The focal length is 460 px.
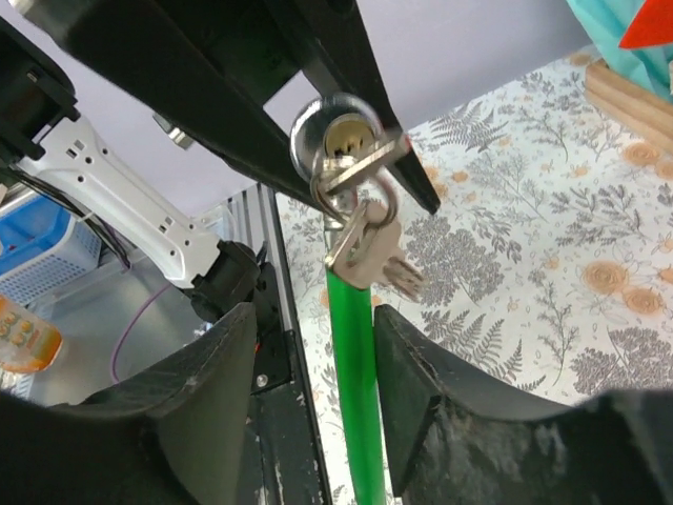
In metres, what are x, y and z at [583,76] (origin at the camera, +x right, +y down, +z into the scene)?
(0.356, -0.255, 0.671)

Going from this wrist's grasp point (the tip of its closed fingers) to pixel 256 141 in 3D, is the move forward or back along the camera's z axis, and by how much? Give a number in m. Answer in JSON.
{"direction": "back", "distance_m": 0.020}

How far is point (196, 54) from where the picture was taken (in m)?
0.11

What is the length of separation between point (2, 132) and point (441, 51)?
61.0 centimetres

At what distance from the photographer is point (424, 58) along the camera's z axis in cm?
72.5

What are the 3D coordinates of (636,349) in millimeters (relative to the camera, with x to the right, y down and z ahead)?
(273, 89, 421)

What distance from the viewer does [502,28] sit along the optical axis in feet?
2.35

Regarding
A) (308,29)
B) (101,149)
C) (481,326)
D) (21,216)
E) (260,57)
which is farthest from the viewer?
(21,216)

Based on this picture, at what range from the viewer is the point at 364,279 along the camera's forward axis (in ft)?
0.40

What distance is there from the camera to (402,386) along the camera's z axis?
0.10 meters

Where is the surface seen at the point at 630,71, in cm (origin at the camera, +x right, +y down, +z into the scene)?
(35.7, -22.0, 56.6)

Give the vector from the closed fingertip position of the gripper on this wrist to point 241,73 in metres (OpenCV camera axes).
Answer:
(-0.024, -0.080, 0.001)

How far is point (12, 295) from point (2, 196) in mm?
452

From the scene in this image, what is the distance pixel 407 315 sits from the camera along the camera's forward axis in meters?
0.54

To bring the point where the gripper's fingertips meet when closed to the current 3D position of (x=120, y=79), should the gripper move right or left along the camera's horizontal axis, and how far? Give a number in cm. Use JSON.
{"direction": "left", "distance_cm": 4.2}

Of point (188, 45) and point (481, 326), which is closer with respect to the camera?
point (188, 45)

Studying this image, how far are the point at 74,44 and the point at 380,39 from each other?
0.67 m

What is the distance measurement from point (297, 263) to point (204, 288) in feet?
0.64

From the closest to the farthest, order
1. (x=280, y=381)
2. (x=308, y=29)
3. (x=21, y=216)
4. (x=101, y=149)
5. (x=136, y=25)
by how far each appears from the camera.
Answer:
(x=136, y=25) < (x=308, y=29) < (x=101, y=149) < (x=280, y=381) < (x=21, y=216)

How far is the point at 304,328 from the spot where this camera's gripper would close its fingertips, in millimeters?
437

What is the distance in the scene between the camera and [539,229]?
0.54 metres

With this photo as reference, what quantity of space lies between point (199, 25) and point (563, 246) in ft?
1.61

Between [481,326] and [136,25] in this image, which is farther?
[481,326]

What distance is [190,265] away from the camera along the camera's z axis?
18.47 inches

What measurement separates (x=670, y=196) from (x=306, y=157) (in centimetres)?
54.5

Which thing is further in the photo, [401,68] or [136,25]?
[401,68]

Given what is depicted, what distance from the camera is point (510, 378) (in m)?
0.45
